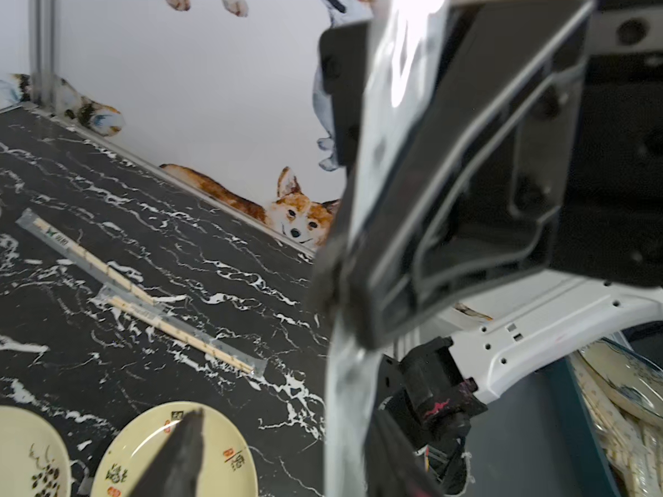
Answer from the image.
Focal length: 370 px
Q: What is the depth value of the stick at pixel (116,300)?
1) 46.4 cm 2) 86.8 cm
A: 1) 46.4 cm
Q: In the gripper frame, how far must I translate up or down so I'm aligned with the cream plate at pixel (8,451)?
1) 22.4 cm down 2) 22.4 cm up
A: 1) 22.4 cm down
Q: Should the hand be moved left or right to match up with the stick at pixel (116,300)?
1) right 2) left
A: 2) left
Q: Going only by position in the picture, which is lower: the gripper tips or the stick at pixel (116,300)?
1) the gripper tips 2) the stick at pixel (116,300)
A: 1) the gripper tips
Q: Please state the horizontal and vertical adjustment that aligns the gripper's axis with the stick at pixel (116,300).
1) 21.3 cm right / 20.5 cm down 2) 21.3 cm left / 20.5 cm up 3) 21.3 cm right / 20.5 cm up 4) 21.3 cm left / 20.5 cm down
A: 4) 21.3 cm left / 20.5 cm down
